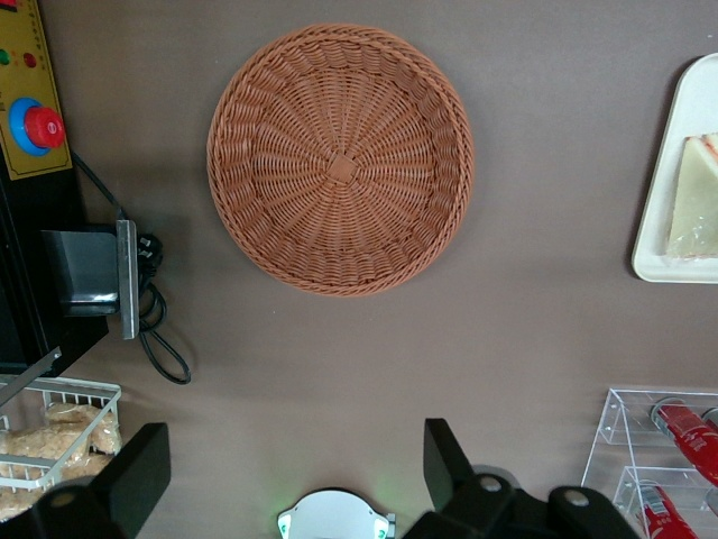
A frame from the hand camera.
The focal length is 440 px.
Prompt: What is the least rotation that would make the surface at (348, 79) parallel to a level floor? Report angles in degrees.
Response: 7°

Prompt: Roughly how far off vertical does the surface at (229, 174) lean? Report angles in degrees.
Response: 36°

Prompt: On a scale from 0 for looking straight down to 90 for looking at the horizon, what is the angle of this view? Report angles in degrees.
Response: 21°

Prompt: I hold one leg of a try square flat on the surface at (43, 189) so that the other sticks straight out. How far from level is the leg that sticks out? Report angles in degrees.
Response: 3°

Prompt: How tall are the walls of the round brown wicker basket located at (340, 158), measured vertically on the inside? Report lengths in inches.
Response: 1.8 inches

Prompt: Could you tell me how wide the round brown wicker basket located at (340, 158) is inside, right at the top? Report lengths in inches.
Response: 10.8 inches

